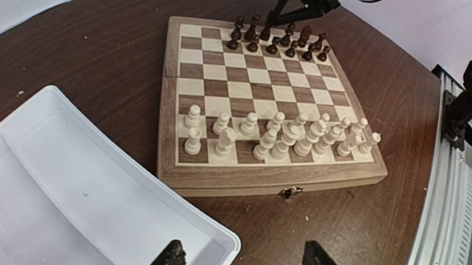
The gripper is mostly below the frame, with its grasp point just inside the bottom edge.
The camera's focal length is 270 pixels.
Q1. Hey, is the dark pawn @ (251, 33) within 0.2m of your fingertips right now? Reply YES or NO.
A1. NO.

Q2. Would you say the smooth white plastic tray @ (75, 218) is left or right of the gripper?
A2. Left.

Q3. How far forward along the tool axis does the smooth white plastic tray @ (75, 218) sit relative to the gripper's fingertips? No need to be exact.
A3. About 9cm.

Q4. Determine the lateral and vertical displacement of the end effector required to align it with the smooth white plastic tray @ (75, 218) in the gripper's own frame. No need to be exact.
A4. 16cm left; 10cm down.

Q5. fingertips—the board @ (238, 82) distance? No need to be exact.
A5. About 28cm.

